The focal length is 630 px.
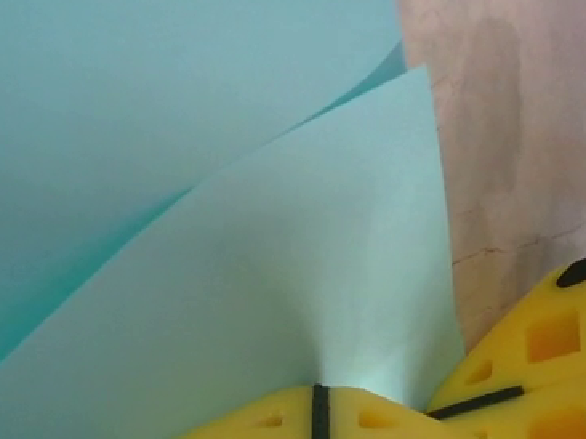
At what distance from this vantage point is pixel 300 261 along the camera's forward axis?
0.273 feet

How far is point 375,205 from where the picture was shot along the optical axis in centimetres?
8.9

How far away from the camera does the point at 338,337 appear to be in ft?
0.31

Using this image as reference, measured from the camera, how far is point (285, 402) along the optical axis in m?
0.09

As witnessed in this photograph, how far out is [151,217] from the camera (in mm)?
69

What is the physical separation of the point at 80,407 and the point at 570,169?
99 mm

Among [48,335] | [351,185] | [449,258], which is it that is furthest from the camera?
[449,258]

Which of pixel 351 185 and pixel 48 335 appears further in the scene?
pixel 351 185

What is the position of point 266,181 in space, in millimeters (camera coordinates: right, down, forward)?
(-3, -5, 76)

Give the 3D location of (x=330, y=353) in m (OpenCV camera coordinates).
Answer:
(0.006, 0.020, 0.093)

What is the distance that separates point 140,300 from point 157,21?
0.03 meters

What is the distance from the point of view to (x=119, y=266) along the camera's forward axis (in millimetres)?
67

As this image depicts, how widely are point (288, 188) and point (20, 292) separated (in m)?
0.03

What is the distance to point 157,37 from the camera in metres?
0.06

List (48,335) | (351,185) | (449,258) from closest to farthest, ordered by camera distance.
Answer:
(48,335)
(351,185)
(449,258)

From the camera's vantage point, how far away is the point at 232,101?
0.230ft

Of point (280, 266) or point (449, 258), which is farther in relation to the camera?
point (449, 258)

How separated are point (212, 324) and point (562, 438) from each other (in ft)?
0.19

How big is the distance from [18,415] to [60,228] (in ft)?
0.06

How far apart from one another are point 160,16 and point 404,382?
0.246 ft

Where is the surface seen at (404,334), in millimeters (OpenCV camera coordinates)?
(18, 19, 104)

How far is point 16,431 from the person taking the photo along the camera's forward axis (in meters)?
0.07

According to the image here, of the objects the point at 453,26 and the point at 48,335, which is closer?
the point at 48,335
